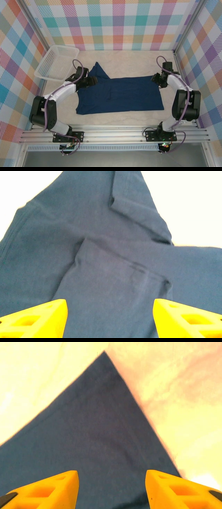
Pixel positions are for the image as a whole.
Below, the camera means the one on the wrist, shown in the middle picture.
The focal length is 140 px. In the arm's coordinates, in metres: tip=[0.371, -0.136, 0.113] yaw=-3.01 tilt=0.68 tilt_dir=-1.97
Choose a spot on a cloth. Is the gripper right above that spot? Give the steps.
Cloth: pixel (114, 286)
Spot straight below the gripper: (82, 290)
Offset right in the image: about 0.045 m
Offset up in the image: about 0.003 m
Image right, in the arm's axes = (cos(yaw), sin(yaw)) = (cos(-3.01), sin(-3.01)) = (-0.991, -0.131)
Image up, in the arm's axes = (-sin(yaw), cos(yaw)) = (0.131, -0.991)
Move = offset right * image right + offset up * image up = 0.045 * (-0.991, -0.131) + 0.003 * (0.131, -0.991) = (-0.044, -0.009) m
Target = tip + move = (0.371, -0.136) + (-0.044, -0.009) = (0.327, -0.145) m
Distance to move = sqrt((-0.044)^2 + (-0.009)^2) = 0.045 m
Lined up (within 0.02 m)? 0.045 >= 0.02, so no
